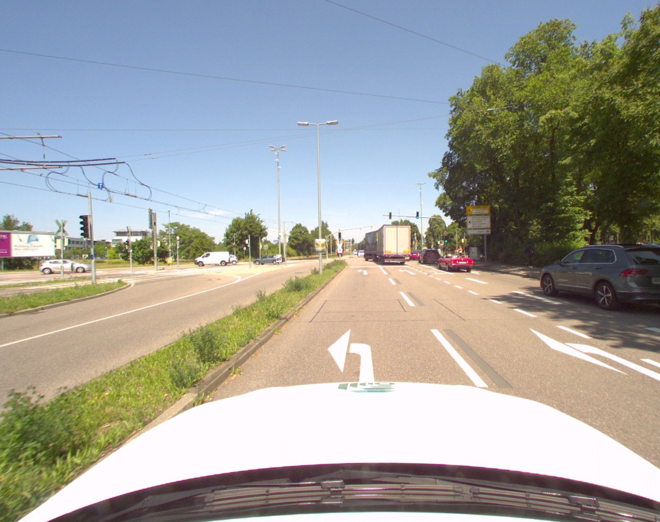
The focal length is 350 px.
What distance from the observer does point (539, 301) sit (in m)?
9.68

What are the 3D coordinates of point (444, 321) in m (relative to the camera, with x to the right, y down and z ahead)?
(2.48, 1.27, 7.36)

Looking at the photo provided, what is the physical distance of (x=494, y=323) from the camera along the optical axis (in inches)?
272

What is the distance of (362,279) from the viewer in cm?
1785

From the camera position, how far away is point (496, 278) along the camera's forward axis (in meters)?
17.4

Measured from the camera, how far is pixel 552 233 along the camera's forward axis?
23.0 meters

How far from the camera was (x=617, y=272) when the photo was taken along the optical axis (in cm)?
772

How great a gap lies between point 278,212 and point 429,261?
757 inches

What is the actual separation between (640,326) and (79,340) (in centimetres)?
1065

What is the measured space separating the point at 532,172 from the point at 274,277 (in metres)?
18.1

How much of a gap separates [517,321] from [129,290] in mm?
16702

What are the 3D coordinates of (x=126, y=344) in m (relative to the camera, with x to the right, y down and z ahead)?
(-3.48, 1.43, 6.53)

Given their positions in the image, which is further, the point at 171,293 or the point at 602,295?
the point at 171,293

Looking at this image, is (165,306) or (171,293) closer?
(165,306)

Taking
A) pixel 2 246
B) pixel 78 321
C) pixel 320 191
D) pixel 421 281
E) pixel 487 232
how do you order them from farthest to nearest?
pixel 2 246 → pixel 487 232 → pixel 320 191 → pixel 421 281 → pixel 78 321

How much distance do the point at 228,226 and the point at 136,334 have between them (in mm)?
71664

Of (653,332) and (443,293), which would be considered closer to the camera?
(653,332)

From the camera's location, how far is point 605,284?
828cm

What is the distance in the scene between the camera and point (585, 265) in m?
9.04

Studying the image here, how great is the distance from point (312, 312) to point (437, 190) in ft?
83.0

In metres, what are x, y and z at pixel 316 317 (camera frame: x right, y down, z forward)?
(-0.27, 1.27, 8.24)

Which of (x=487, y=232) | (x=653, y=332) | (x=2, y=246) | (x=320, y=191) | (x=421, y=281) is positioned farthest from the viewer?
(x=2, y=246)

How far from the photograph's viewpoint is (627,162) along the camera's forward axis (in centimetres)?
1452
